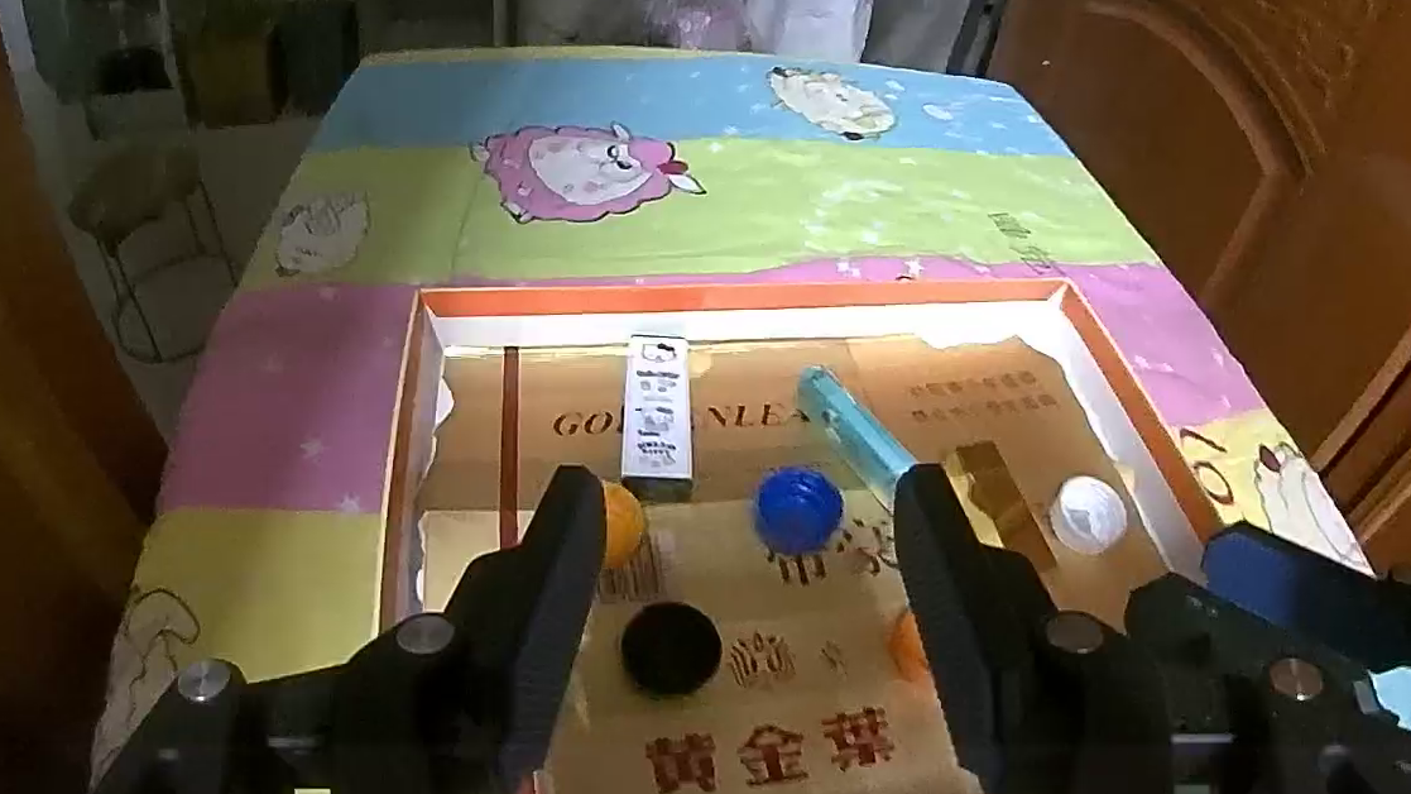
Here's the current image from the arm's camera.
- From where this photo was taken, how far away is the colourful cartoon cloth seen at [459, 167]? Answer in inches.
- It's about 16.6 inches away.
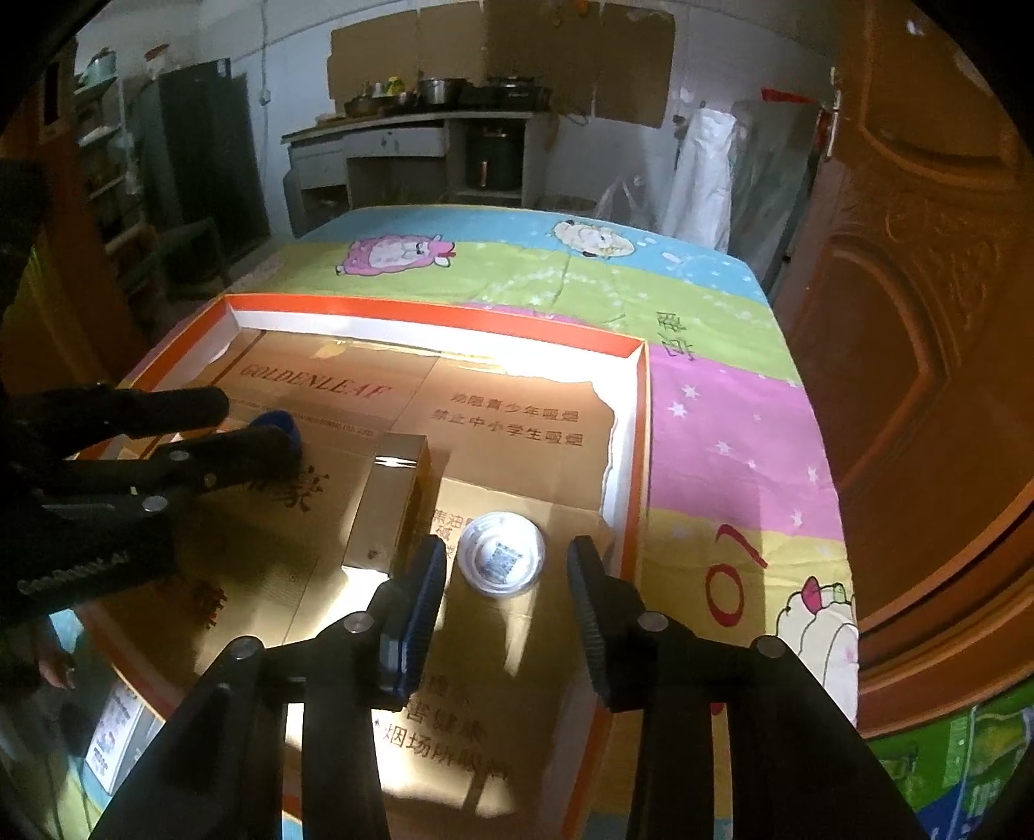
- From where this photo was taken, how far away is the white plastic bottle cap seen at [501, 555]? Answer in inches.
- It's about 5.3 inches away.
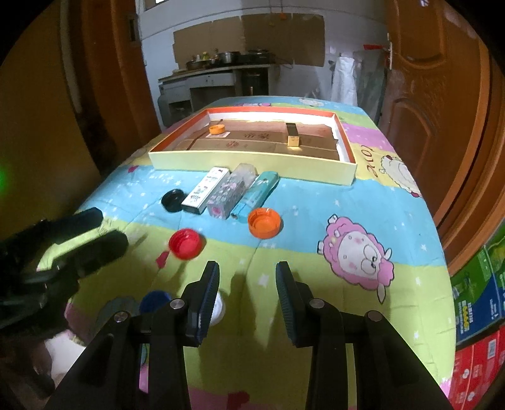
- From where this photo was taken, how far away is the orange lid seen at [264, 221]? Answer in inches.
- It's about 7.3 inches away.
